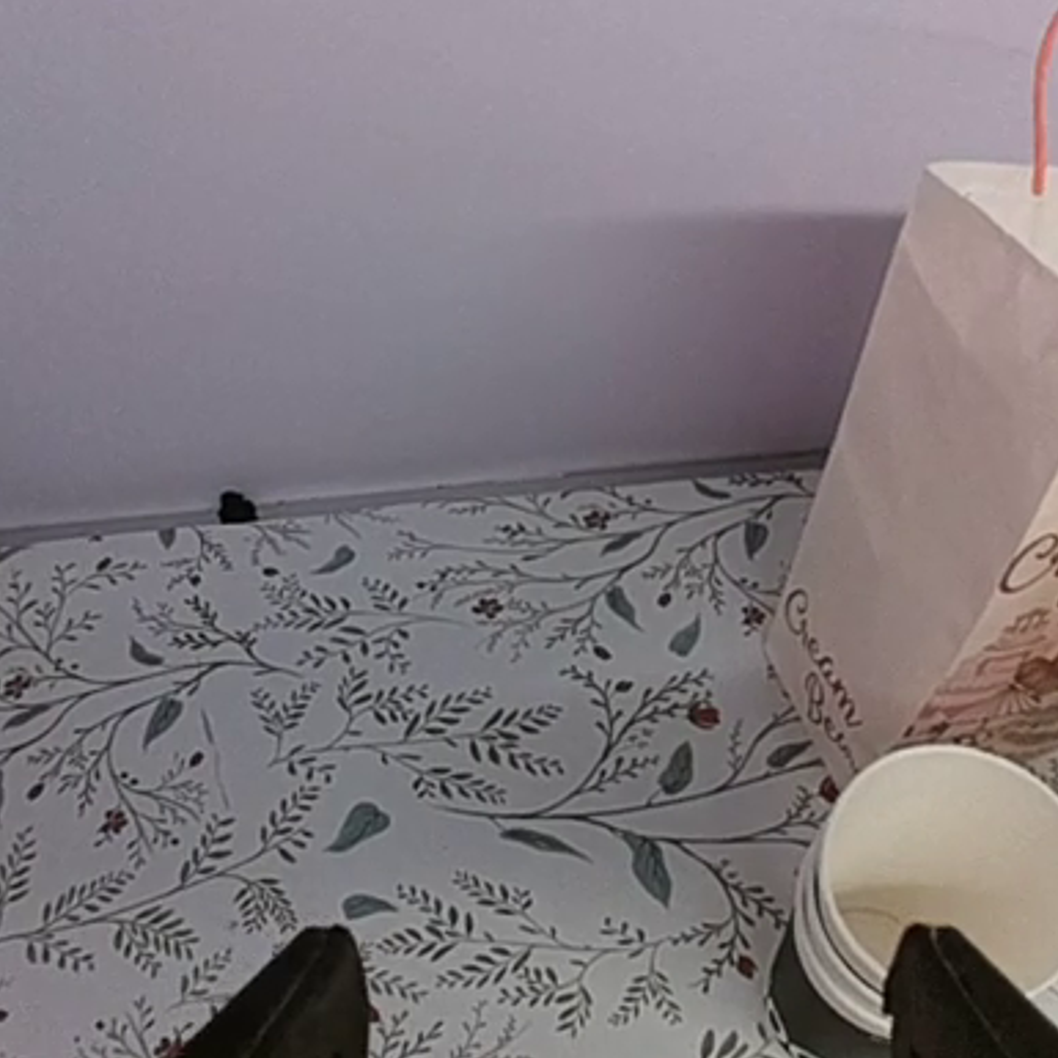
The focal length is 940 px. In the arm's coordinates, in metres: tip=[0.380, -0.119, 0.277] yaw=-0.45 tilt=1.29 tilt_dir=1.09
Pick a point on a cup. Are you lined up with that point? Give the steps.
Cup: at (943, 834)
Spot straight below the gripper: below the picture
Offset right in the picture ≈ 0.128 m
Offset up in the picture ≈ 0.112 m
Picture right, in the arm's axes = (cos(yaw), sin(yaw)) = (cos(-0.45), sin(-0.45)) = (0.900, -0.435)
Picture up, in the arm's axes = (-sin(yaw), cos(yaw)) = (0.435, 0.900)
Move = offset right × picture right + offset up × picture up = 0.128 × (0.900, -0.435) + 0.112 × (0.435, 0.900) = (0.164, 0.045) m
Target = tip + move = (0.380, -0.119) + (0.164, 0.045) = (0.544, -0.074) m
Length of the move = √(0.164² + 0.045²) = 0.170 m
Lined up (within 0.02 m)? 0.170 ≥ 0.02, so no
